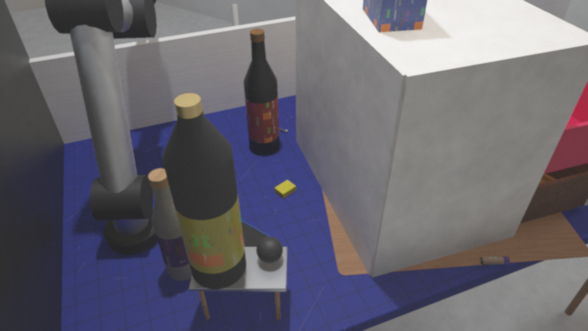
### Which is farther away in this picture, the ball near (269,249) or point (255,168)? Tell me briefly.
Point (255,168) is further.

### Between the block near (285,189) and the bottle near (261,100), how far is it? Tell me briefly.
20.4 centimetres

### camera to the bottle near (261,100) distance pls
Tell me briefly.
Its depth is about 97.4 centimetres.

